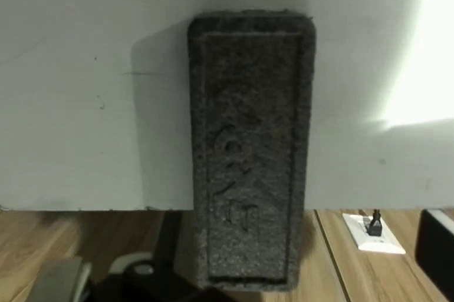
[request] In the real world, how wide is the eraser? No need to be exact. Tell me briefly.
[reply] Approximately 5cm.
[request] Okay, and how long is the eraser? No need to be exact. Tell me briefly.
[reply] Approximately 11cm.
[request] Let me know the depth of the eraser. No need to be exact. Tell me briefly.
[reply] Estimated at 17cm.
